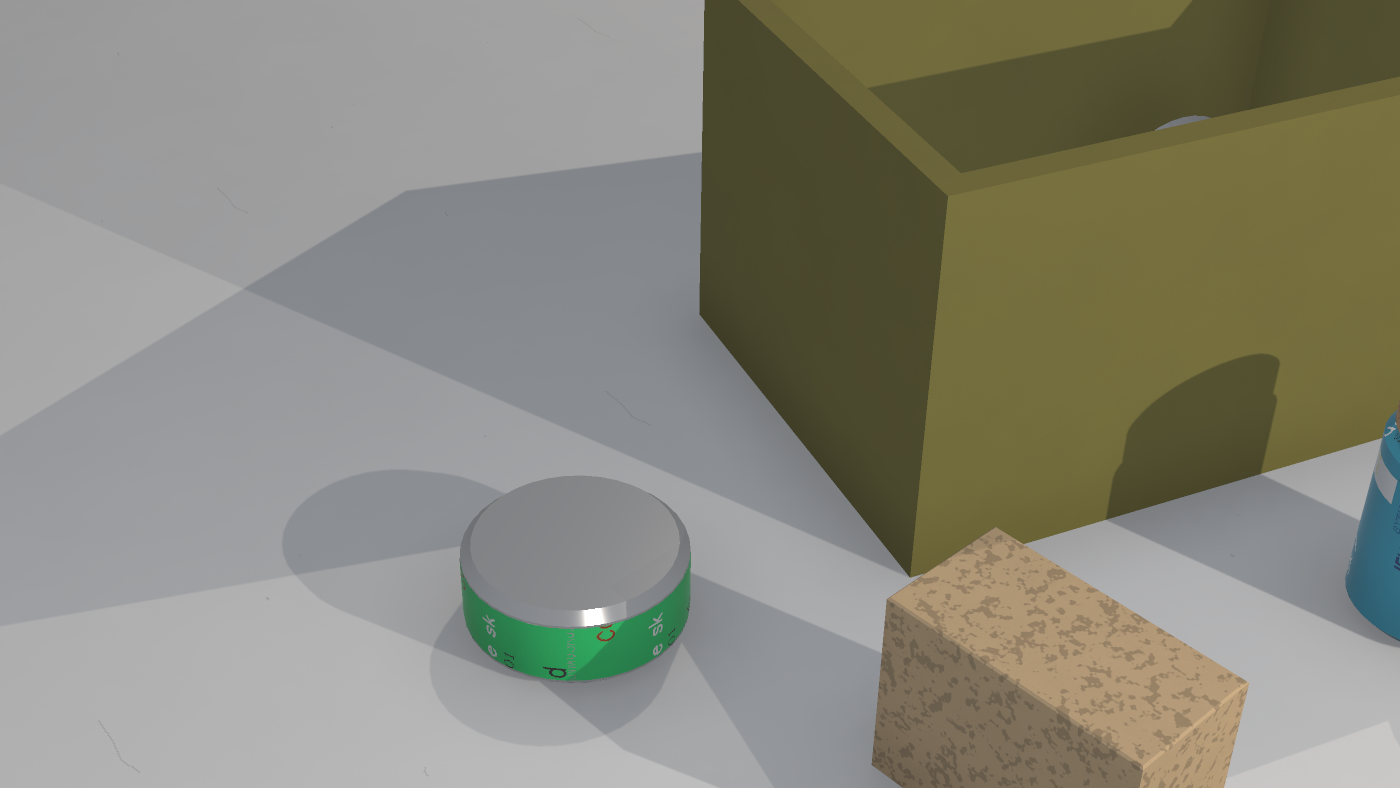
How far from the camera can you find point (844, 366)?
787 millimetres

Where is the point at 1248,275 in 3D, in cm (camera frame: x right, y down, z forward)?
(20.8, -4.5, 76.1)

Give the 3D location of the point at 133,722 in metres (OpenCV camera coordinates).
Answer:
(-0.200, 0.116, 0.707)

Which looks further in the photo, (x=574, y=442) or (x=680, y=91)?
(x=680, y=91)

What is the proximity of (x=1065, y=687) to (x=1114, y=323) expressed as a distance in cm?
17.8

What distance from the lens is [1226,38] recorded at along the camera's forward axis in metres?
0.949

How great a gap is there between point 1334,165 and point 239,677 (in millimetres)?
445

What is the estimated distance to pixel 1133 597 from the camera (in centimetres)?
76.8

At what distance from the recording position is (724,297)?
889 millimetres

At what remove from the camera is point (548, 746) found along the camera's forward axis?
0.701 m

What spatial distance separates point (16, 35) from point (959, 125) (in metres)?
0.567

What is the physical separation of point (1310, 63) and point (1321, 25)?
0.020 metres

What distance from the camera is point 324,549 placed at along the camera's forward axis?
2.574ft

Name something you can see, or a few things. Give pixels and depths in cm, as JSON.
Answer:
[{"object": "box", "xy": [1042, 684], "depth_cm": 61.8}]

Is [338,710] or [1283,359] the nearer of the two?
[338,710]

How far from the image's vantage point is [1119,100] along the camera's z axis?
0.942 meters

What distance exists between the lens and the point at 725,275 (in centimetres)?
88.2

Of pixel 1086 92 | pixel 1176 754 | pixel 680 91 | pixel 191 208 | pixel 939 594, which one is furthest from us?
pixel 680 91
